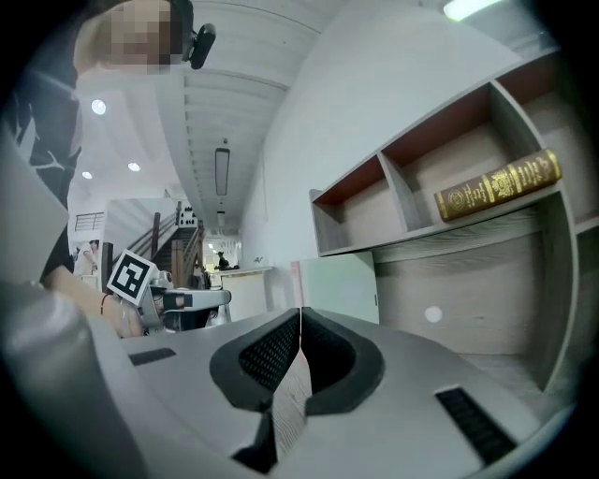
Input: Relative to the camera, is the spot at pixel column 392, row 124 nearer than the spot at pixel column 305, row 141? True or false?
Output: true
Input: Depth reading at the spot at pixel column 352, row 278 (inches)? Leave out the unit.
Output: 15.1
Input: Where along the depth axis is the spot at pixel column 430, row 261, counting from the camera (inches)? Leave out the unit.
Output: 11.4
Input: Which sits closer to the camera, the spot at pixel column 420, row 268 or the spot at pixel column 215, row 334, in this frame?
Output: spot at pixel column 215, row 334
Input: Along the viewing direction, how far away is the spot at pixel column 198, row 127 (inches)? Leave out the unit.
Output: 51.2
Input: How far are the spot at pixel column 392, row 124 and the spot at pixel column 215, row 334 from each other (inches)? Leave out the unit.
Output: 24.7
